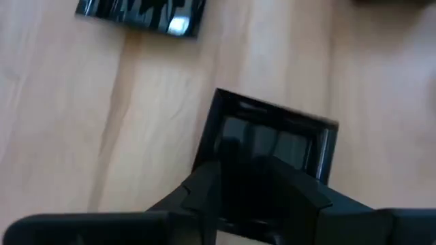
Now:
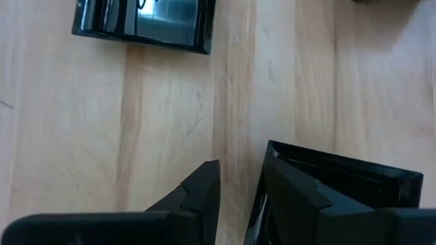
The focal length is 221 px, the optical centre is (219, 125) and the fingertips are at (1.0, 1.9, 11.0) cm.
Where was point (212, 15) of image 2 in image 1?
[203, 4]
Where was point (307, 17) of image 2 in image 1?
[303, 16]
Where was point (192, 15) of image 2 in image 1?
[187, 6]
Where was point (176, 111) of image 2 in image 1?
[164, 95]
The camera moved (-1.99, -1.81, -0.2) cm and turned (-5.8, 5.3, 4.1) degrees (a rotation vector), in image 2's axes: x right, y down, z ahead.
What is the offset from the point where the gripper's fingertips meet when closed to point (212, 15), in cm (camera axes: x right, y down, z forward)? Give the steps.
Match in image 1: (203, 4)
Lens distortion: small
Without the rotation = (203, 4) rotated by (5.8, -5.3, -4.1) degrees = (170, -26)
Disparity in x = 170 - 212 = -42 px
Pixels from centre = 170 - 219 = -49 px
Depth = (focal length × move right - pixels from centre × move ahead) / disparity = (221 × (-1.99) - (-49) × (-0.2)) / (-42) = (-439.79 - 9.8) / (-42) = -449.59 / (-42) = 10.7 cm
Right of the camera = (x - centre x) × depth / focal length = (212 - 219) × 10.7 / 221 = -0.3 cm
Down from the camera = (y - centre y) × depth / focal length = (15 - 125) × 10.7 / 221 = -5.3 cm
Offset = (right, down, depth) - fingertips = (-0.3, -5.3, 10.7) - (1.0, 1.9, 11.0) = (-1.3, -7.2, -0.3) cm
Would the fingertips close on that exact spot? no
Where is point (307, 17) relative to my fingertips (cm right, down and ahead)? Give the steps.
Match in image 1: (303, 16)
Lens distortion: small
Without the rotation = (303, 16) rotated by (5.8, -5.3, -4.1) degrees = (276, -15)
Disparity in y = -15 - 17 = -32 px
Pixels from centre = -15 - 125 = -140 px
Depth = (focal length × move down - pixels from centre × move ahead) / disparity = (221 × (-1.81) - (-140) × (-0.2)) / (-32) = (-400.01 - 28) / (-32) = -428.01 / (-32) = 13.4 cm
Right of the camera = (x - centre x) × depth / focal length = (307 - 219) × 13.4 / 221 = 5.3 cm
Down from the camera = (y - centre y) × depth / focal length = (17 - 125) × 13.4 / 221 = -6.5 cm
Offset = (right, down, depth) - fingertips = (5.3, -6.5, 13.4) - (1.0, 1.9, 11.0) = (4.3, -8.4, 2.4) cm
Would the fingertips close on that exact spot? no
